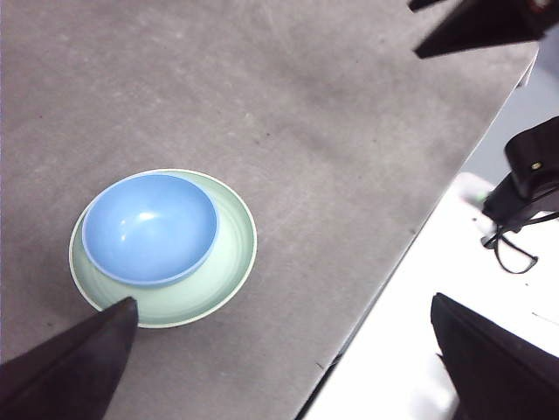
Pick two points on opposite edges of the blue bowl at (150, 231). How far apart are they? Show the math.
Actual size ≈ 13.7 cm
Opposite edges: (83, 229), (217, 229)
Size in pixels = 217 - 83 = 134 px
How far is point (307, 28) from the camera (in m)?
0.751
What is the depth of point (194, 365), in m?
0.404
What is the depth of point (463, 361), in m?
0.102
